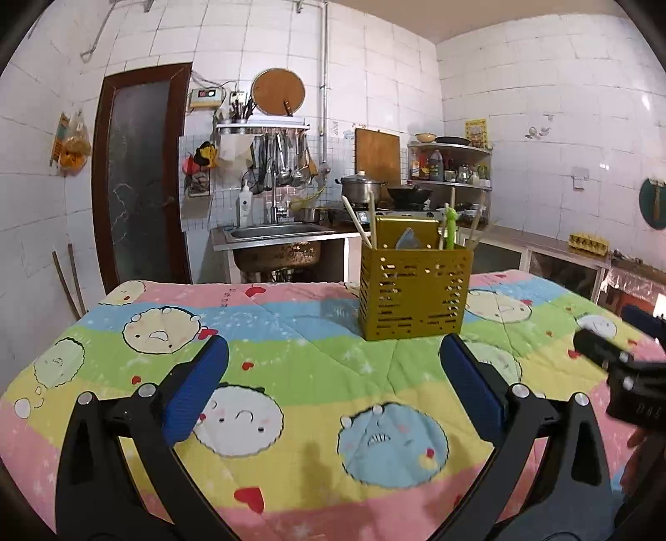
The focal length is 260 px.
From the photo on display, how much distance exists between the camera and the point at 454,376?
92 mm

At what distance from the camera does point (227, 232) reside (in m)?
1.25

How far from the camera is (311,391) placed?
243mm

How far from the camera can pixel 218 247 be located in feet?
3.15

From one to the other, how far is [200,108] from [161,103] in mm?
279

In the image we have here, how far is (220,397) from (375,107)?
6.904ft

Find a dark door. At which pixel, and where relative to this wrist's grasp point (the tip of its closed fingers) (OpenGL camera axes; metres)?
(139,183), offset (-1.171, 0.529, -1.042)

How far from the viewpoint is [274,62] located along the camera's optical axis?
1.31 meters

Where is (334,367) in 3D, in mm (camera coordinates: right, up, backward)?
(1, -118, -282)

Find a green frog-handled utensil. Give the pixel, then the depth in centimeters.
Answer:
(450,227), 36.6 centimeters

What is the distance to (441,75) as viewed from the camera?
76.84 inches

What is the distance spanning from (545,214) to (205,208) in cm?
238.2

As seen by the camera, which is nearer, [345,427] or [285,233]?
[345,427]

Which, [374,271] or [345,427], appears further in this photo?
[374,271]

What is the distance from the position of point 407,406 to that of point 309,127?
64.73 inches

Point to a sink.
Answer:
(271, 232)

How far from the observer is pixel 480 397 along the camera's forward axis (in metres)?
0.07

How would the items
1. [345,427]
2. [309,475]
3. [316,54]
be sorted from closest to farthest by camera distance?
[309,475] < [345,427] < [316,54]

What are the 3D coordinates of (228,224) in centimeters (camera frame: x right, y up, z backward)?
(-64.6, 24.8, -148.7)

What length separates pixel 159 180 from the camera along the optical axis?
48.43 inches

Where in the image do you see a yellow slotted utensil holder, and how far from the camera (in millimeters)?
(415, 293), 328 millimeters
